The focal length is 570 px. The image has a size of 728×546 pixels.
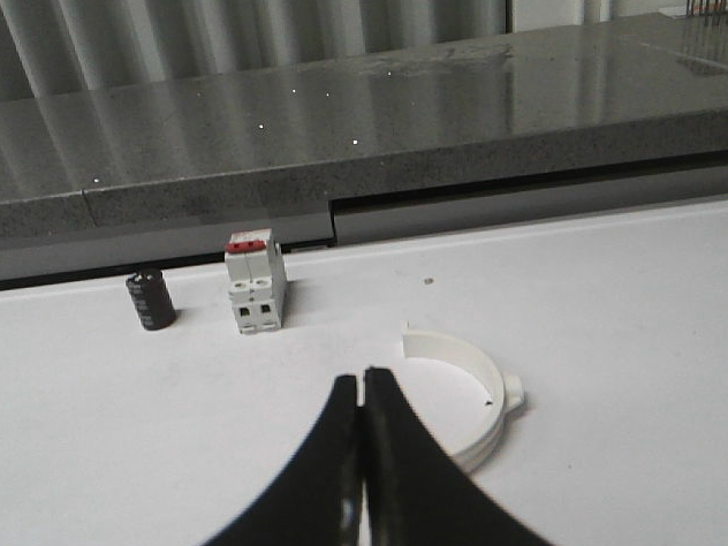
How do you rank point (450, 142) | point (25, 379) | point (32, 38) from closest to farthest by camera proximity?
point (25, 379)
point (450, 142)
point (32, 38)

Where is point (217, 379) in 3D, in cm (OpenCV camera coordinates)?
(-11.2, 8.1, 43.5)

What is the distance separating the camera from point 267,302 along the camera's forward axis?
464 millimetres

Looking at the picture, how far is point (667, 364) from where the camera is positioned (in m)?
0.391

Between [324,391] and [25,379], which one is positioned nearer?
[324,391]

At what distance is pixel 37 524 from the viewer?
1.107 feet

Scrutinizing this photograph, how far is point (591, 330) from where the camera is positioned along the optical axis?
0.433 meters

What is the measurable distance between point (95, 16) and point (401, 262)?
2.641 ft

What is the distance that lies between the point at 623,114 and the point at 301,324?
0.374 metres

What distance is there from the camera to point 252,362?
446mm

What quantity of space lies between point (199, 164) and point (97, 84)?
607 mm

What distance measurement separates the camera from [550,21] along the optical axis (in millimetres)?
1036

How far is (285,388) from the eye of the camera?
41.5 centimetres

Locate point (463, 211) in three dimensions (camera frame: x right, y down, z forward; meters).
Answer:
(0.104, -0.065, 0.594)

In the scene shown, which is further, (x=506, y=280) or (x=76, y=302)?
(x=76, y=302)

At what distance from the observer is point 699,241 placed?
52.5 centimetres

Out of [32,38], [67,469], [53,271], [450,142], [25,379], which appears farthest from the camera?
[32,38]

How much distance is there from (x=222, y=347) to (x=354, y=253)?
175 millimetres

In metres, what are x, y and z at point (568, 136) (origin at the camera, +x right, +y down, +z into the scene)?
(0.195, -0.130, 0.543)

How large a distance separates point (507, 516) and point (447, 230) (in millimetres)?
545

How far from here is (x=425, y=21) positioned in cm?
99.8

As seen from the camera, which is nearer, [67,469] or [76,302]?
[67,469]

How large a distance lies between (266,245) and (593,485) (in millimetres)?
288
